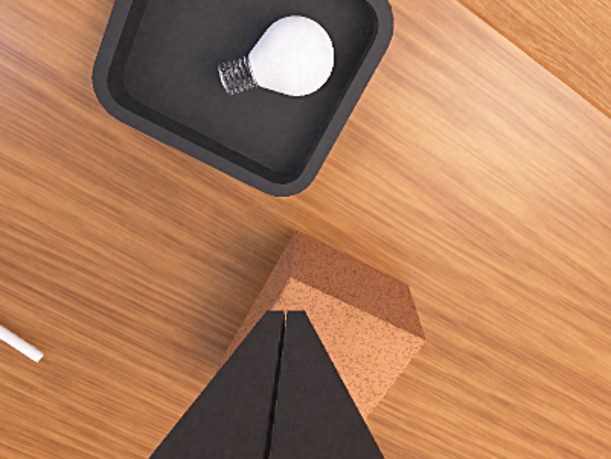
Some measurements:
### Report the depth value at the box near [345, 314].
17.7cm

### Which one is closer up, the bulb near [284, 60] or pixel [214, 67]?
The bulb near [284, 60]

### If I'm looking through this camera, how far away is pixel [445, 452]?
26.7cm

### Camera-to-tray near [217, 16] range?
17.3cm

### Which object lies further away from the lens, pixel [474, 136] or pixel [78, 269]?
Pixel [78, 269]

